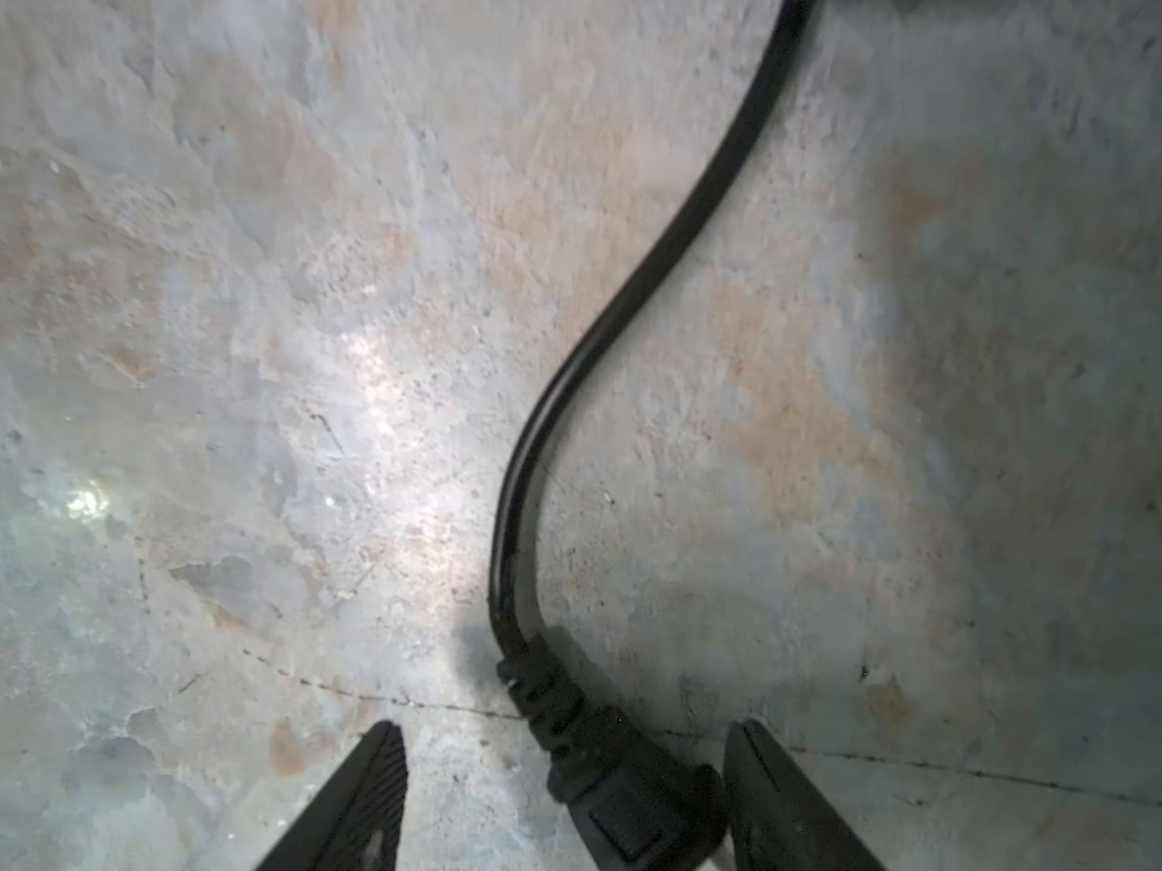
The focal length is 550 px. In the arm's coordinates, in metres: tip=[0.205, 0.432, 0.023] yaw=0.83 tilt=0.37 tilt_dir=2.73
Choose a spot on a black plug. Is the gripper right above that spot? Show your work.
Black plug: pixel (649, 812)
Where the gripper would land: (558, 741)
Error right in the image ≈ 0.017 m
Error up in the image ≈ -0.009 m
Image right, in the arm's axes = (cos(yaw), sin(yaw)) = (cos(0.83), sin(0.83)) = (0.675, 0.738)
Image up, in the arm's axes = (-sin(yaw), cos(yaw)) = (-0.738, 0.675)
Move = error right * image right + error up * image up = 0.017 * (0.675, 0.738) + (-0.009) * (-0.738, 0.675) = (0.018, 0.006) m
New position = tip + move = (0.205, 0.432) + (0.018, 0.006) = (0.223, 0.438) m
Distance to move = sqrt(0.018^2 + 0.006^2) = 0.019 m
Lined up (within 0.02 m)? 0.019 < 0.02, so yes
